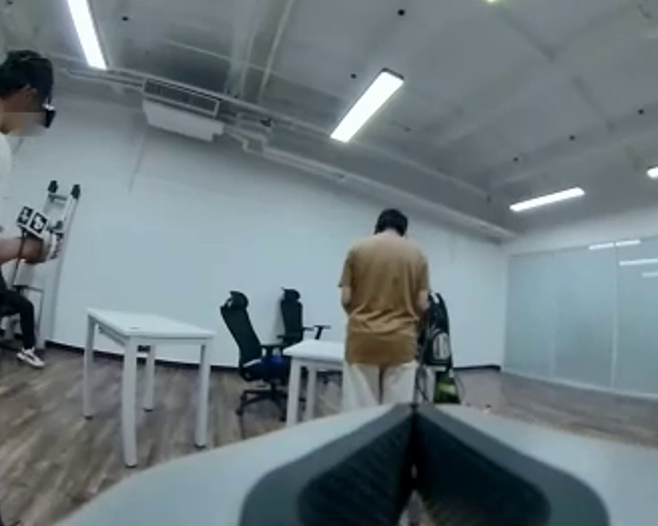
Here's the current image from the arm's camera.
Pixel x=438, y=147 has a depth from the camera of 13.1 feet.
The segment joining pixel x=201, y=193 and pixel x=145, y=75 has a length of 4.5 feet.
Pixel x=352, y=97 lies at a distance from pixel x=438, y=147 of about 4.9 feet.
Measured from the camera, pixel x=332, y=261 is 12.6 feet away.
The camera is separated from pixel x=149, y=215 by 10.6 feet.
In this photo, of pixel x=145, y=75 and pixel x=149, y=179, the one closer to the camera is pixel x=145, y=75.
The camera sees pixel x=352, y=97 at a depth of 10.9 feet.
